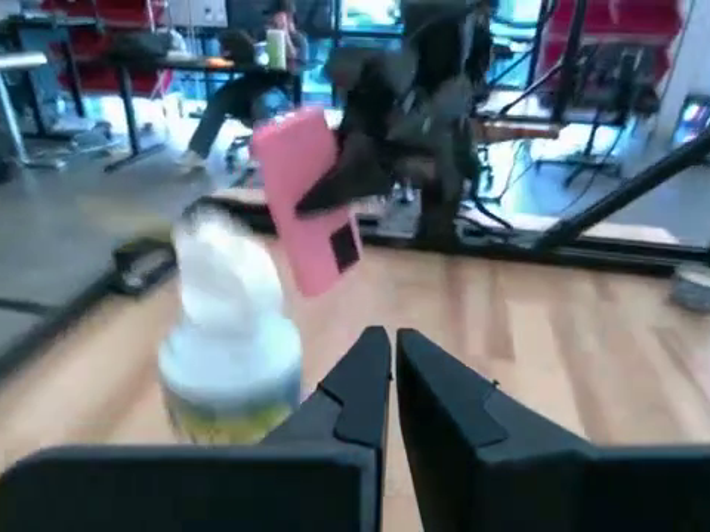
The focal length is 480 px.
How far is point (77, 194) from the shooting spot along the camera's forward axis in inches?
122.36

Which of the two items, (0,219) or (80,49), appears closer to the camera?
(0,219)

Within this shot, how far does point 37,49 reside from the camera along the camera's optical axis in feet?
11.403

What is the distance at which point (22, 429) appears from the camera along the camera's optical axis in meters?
0.371

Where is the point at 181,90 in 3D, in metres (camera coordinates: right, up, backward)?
(-1.393, 1.404, -3.827)

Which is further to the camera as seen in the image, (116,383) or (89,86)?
(89,86)

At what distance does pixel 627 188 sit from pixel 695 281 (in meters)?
0.134

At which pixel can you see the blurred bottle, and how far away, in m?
(230, 348), 0.199 m

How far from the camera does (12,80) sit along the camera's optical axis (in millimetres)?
3551

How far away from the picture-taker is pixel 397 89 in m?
0.378

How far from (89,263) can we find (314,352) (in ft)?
7.266

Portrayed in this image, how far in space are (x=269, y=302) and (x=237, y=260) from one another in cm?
2.4

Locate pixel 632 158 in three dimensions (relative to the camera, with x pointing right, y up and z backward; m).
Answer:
(2.116, 0.818, -3.657)

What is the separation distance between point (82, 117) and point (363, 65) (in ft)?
14.907

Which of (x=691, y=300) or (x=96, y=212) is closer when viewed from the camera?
(x=691, y=300)

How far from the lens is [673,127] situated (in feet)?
12.000

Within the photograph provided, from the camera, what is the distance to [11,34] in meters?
3.343

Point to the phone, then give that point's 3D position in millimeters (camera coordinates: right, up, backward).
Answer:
(295, 157), at (-46, 83, -367)

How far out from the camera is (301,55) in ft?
10.612
